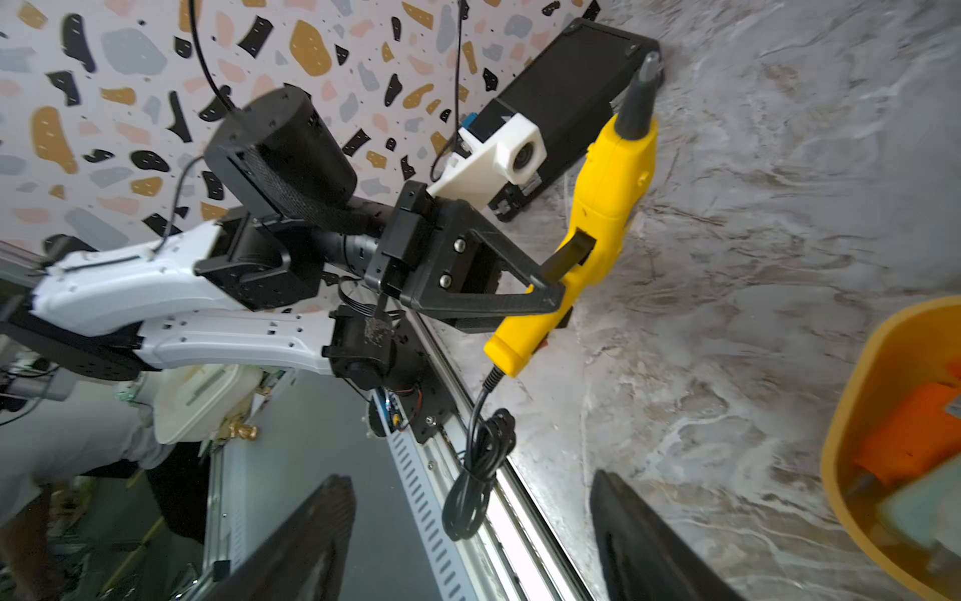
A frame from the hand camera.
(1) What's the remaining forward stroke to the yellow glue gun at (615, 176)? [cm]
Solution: 8.8 centimeters.
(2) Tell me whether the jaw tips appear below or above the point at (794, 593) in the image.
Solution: Above.
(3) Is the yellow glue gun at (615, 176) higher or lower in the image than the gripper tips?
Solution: Higher.
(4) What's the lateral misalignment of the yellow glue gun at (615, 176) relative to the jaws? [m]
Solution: Right by 0.059 meters.
